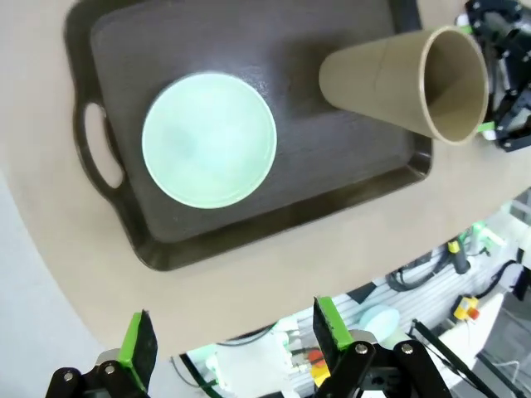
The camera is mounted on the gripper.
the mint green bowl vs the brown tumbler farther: mint green bowl
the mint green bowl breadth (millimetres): 115
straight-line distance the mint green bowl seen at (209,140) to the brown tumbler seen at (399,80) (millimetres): 174
